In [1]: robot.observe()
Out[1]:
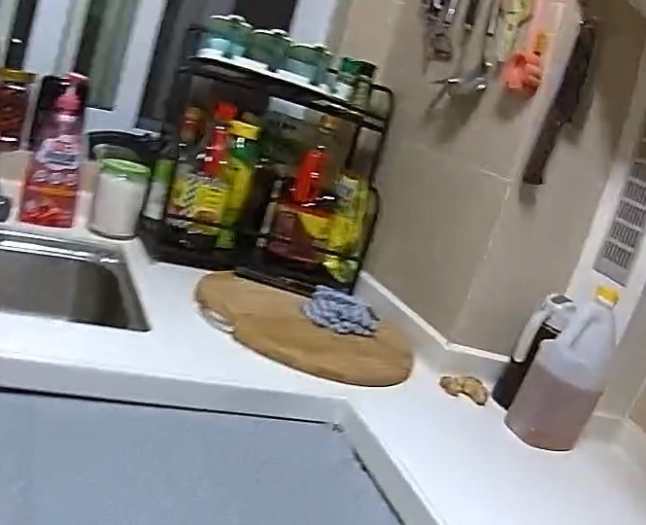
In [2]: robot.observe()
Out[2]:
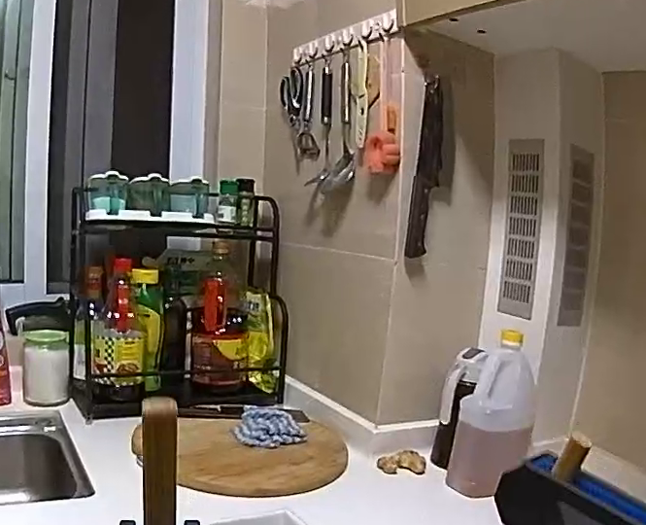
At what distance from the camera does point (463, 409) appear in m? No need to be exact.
0.88 meters
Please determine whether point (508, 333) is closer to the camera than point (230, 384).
Yes
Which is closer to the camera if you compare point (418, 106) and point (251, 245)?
Point (418, 106)
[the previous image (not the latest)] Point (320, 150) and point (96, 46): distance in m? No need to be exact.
0.49 meters
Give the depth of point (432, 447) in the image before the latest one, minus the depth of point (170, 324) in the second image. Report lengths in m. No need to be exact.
-0.44 meters
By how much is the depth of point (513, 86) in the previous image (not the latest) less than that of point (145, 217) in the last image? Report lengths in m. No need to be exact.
0.20 meters
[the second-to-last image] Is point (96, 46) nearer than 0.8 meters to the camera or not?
No
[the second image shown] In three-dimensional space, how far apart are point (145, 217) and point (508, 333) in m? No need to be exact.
0.65 meters
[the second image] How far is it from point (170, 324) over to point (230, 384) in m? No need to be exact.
0.17 meters
